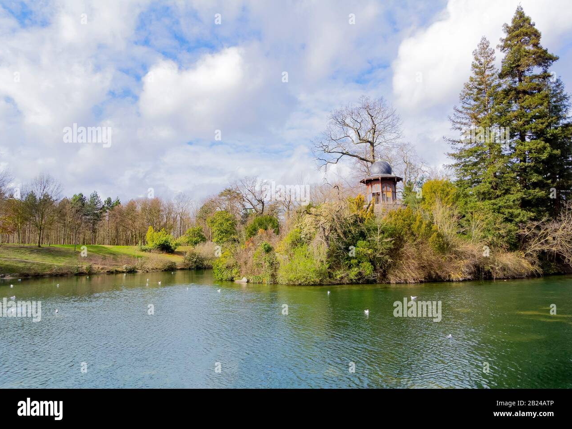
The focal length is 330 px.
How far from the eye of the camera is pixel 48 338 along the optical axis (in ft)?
39.1

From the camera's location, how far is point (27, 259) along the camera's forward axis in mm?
37276

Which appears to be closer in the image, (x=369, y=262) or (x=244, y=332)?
(x=244, y=332)

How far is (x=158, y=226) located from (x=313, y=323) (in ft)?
190

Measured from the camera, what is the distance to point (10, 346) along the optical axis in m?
11.0

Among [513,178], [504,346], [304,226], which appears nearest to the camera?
[504,346]

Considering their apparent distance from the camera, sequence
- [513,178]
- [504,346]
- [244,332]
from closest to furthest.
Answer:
[504,346] → [244,332] → [513,178]

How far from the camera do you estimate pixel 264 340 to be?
11.3 metres

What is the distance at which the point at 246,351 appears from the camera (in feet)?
33.5

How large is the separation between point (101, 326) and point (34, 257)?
1309 inches

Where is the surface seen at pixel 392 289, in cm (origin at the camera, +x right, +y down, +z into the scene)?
(686, 484, 2135)

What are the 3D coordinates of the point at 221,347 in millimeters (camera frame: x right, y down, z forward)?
(-2079, 4327, 10708)

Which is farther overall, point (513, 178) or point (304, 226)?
point (513, 178)

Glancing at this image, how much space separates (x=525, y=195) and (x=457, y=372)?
25.9 meters

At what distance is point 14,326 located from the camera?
1360cm

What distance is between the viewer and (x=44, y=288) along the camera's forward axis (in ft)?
83.4

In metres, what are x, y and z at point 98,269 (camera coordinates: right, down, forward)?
(-22.38, 6.54, 39.41)

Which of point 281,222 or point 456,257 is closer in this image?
point 456,257

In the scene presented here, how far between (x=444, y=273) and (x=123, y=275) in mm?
32519

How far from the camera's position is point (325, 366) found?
8876mm

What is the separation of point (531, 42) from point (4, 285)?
50.2 meters

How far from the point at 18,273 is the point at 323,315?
34230mm

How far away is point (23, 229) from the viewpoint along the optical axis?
54477 millimetres
